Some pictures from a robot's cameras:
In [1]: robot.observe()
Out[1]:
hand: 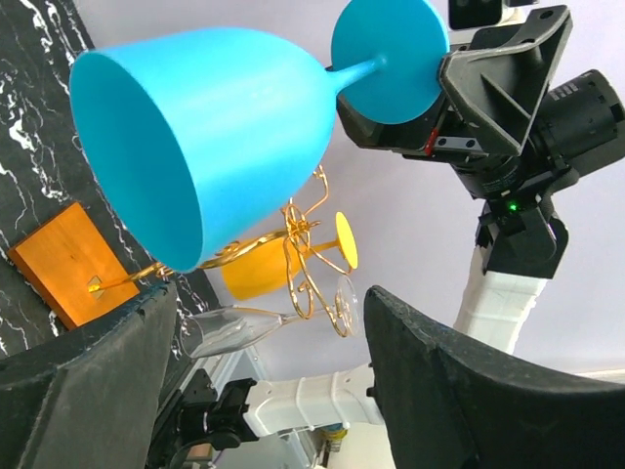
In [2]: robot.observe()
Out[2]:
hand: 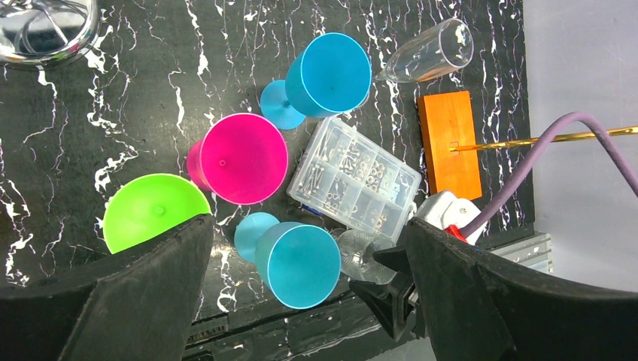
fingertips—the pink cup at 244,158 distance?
~24.3cm
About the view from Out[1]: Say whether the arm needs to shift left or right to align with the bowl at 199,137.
left
